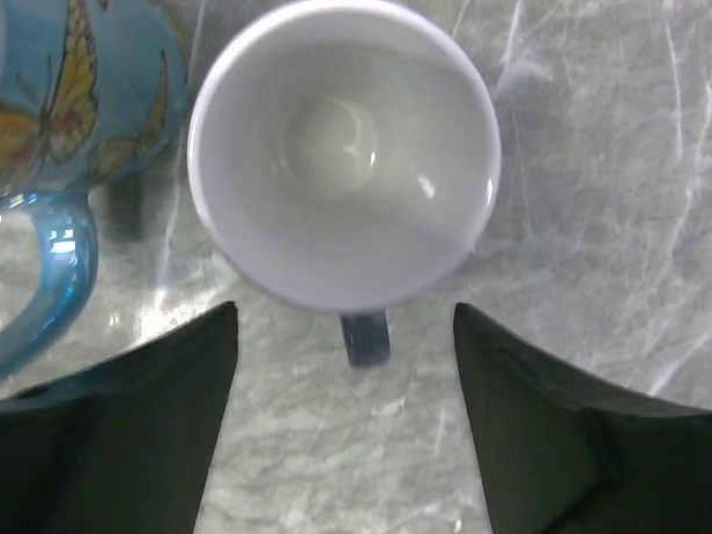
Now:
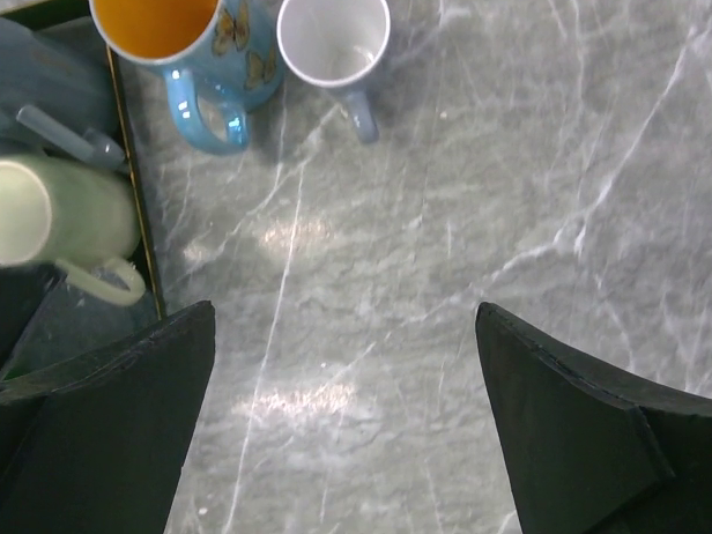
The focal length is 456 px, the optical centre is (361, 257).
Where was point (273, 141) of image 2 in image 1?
[148, 244]
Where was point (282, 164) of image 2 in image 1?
[164, 290]
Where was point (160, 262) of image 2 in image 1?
out of view
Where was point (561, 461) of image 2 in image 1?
on the gripper
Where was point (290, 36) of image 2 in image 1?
[226, 156]
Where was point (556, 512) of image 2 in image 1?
on the gripper
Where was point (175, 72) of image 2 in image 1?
out of view
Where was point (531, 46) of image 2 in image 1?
[628, 161]
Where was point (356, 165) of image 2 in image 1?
[308, 311]
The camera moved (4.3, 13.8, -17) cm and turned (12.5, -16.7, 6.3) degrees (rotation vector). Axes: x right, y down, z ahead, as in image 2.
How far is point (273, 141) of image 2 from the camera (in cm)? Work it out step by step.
In image 1: (148, 244)
Lens distortion: small
With the camera's turn undone = (148, 244) rotated by (-12.5, 16.7, -6.3) degrees = (297, 357)
Disparity in y = 357 − 141 = 216 px
Pixels from centre = 357 − 257 = 100 px
Depth = (focal length × move down − pixels from centre × move ahead) / disparity = (456 × 13.8 − 100 × (-17)) / 216 = (6292.8 − (-1700)) / 216 = 7992.8 / 216 = 37.0 cm
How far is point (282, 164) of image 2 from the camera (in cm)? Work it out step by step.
In image 1: (164, 290)
Lens distortion: small
With the camera's turn undone = (164, 290) rotated by (-12.5, 16.7, -6.3) degrees = (313, 401)
Disparity in y = 401 − 164 = 237 px
Pixels from centre = 401 − 257 = 144 px
Depth = (focal length × move down − pixels from centre × move ahead) / disparity = (456 × 13.8 − 144 × (-17)) / 237 = (6292.8 − (-2448)) / 237 = 8740.8 / 237 = 36.9 cm
